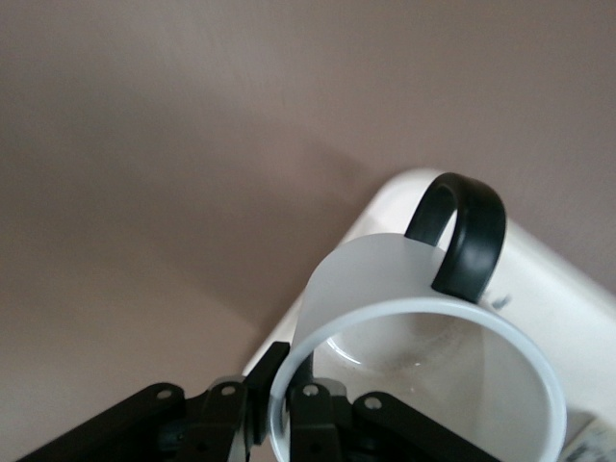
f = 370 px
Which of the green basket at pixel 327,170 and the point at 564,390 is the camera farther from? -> I can't answer that: there isn't a green basket in the photo.
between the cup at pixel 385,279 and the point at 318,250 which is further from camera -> The point at 318,250 lies farther out.
